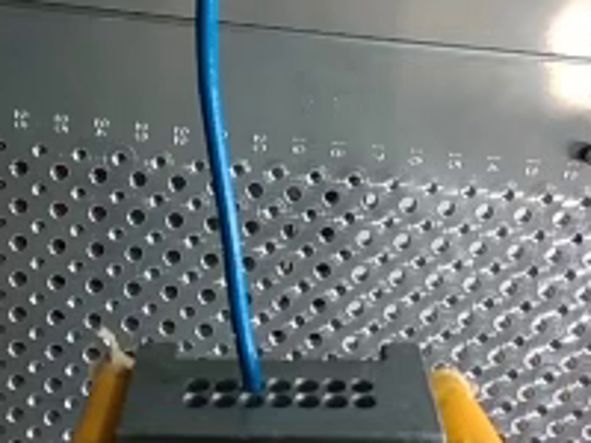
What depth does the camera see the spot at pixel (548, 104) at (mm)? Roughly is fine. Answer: 450 mm
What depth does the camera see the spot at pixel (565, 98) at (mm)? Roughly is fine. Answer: 450 mm
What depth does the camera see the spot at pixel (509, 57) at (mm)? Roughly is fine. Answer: 443 mm
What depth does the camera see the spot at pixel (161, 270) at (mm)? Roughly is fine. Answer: 466 mm
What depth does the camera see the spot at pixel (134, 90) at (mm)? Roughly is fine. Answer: 441 mm
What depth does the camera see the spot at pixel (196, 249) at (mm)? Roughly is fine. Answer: 463 mm
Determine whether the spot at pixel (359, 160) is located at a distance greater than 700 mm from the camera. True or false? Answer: False
